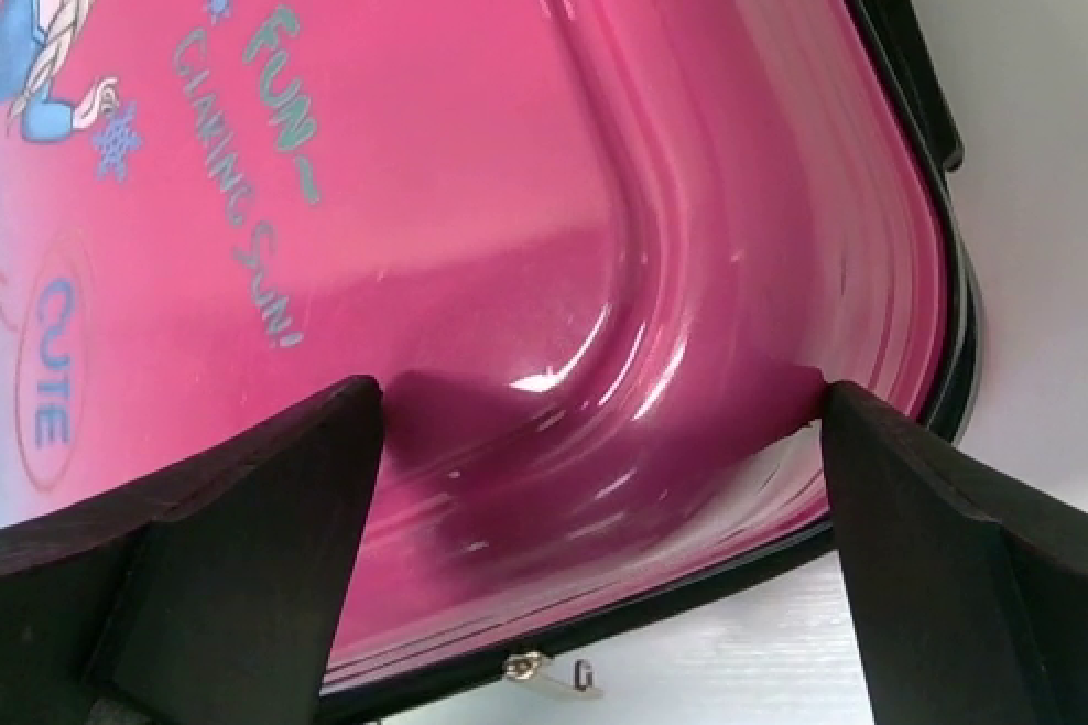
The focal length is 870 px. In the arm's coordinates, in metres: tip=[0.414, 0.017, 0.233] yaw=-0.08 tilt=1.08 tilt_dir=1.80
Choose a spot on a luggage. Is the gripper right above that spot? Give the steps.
Luggage: at (507, 95)
Going straight down, the gripper lands at: (598, 399)
Gap right in the image ~ -0.004 m
Gap up in the image ~ 0.049 m
Image right, in the arm's axes = (cos(yaw), sin(yaw)) = (cos(-0.08), sin(-0.08)) = (0.997, -0.080)
Image up, in the arm's axes = (-sin(yaw), cos(yaw)) = (0.080, 0.997)
Move = gap right * image right + gap up * image up = -0.004 * (0.997, -0.080) + 0.049 * (0.080, 0.997) = (0.000, 0.049) m
Goal = tip + move = (0.414, 0.017) + (0.000, 0.049) = (0.414, 0.066) m
Length of the move = sqrt(0.000**2 + 0.049**2) = 0.049 m
Lined up (within 0.02 m)? 0.049 >= 0.02, so no
